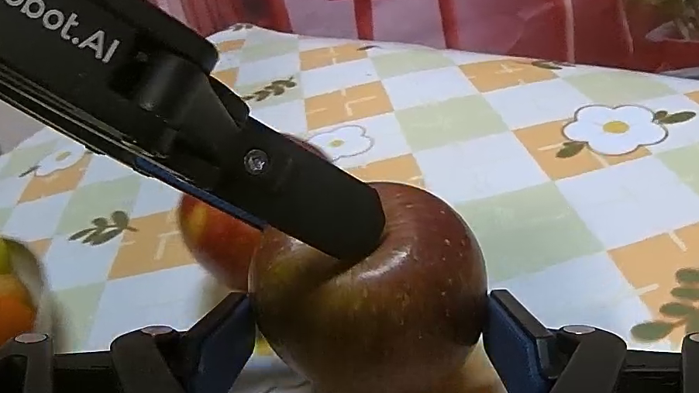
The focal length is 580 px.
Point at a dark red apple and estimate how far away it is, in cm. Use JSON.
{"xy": [380, 329], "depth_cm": 12.0}
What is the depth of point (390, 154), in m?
0.310
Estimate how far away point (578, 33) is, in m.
0.866
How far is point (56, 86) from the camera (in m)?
0.071
